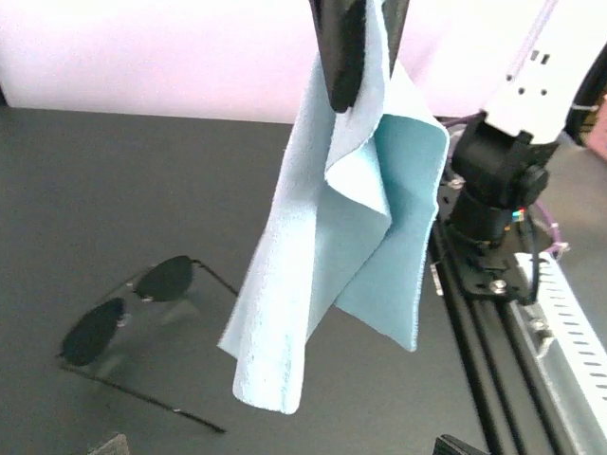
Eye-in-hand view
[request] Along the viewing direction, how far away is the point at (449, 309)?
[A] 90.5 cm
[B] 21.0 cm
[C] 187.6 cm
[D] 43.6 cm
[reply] [D] 43.6 cm
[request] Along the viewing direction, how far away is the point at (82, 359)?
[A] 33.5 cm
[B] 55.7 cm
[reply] [A] 33.5 cm
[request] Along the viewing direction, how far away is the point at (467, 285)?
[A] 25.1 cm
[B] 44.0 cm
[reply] [B] 44.0 cm
